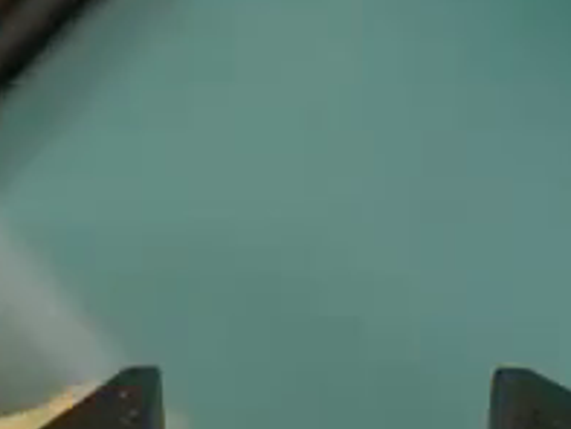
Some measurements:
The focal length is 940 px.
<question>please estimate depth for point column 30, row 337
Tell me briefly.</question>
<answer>Maybe 0.242 m.</answer>
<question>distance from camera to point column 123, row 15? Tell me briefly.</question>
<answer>It's roughly 0.257 m from the lens.</answer>
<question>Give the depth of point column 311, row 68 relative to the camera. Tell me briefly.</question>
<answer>Depth: 0.249 m.</answer>
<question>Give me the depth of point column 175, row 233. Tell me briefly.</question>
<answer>0.243 m, roughly.</answer>
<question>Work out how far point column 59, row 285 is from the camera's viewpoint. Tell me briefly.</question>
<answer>Around 0.244 m.</answer>
